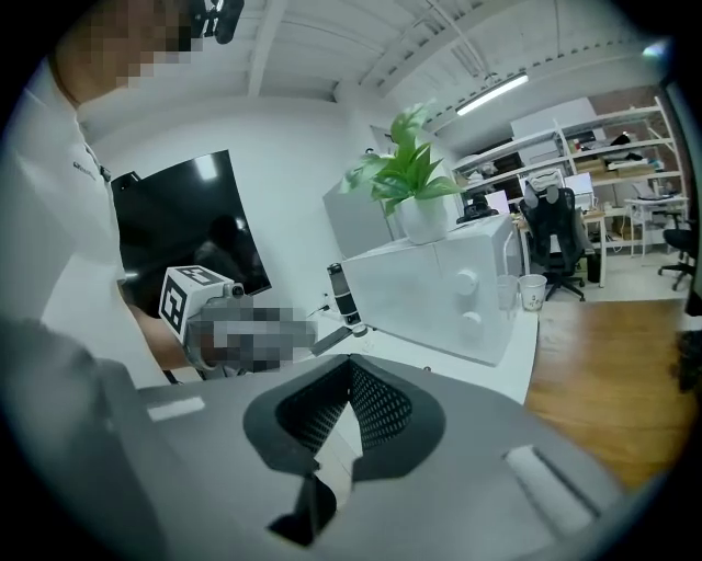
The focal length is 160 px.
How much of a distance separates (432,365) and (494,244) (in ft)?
0.900

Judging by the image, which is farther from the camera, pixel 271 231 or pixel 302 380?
pixel 271 231

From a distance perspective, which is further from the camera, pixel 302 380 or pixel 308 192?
pixel 308 192

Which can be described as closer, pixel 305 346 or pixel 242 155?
pixel 305 346

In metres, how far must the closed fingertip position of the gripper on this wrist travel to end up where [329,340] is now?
0.518

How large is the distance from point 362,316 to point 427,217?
432mm

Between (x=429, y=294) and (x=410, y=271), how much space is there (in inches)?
2.42

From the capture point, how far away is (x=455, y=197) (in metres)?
2.383

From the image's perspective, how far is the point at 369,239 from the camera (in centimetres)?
101.1

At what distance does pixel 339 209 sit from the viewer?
1.117 meters

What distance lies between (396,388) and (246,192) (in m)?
1.315

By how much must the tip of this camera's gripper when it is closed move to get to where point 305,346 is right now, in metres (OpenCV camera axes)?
(-0.042, 0.023, 0.059)

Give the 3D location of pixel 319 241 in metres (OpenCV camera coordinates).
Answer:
(-0.240, -0.262, 1.223)

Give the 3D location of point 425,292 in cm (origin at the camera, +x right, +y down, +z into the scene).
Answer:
(15.2, 3.3, 32.6)

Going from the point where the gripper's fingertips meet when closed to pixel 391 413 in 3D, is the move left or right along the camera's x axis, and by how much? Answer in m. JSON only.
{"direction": "right", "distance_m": 0.027}

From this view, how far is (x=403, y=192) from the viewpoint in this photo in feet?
0.897

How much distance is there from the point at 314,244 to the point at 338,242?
0.629 feet

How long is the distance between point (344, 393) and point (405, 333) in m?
0.375

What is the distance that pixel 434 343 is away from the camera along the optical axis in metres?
0.349

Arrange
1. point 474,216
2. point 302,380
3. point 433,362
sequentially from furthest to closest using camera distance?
point 474,216
point 433,362
point 302,380

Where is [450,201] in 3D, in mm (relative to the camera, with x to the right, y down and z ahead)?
(1572, -1200, 2279)

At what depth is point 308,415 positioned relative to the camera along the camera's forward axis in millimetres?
71

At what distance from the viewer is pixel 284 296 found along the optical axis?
1.084m

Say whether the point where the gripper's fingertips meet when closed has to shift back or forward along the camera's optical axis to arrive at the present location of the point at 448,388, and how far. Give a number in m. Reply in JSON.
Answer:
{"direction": "back", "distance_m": 0.043}

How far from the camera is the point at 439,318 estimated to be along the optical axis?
31.6 centimetres

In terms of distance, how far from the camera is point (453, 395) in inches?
2.30

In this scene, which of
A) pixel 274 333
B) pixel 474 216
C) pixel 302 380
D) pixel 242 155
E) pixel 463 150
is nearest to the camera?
pixel 302 380
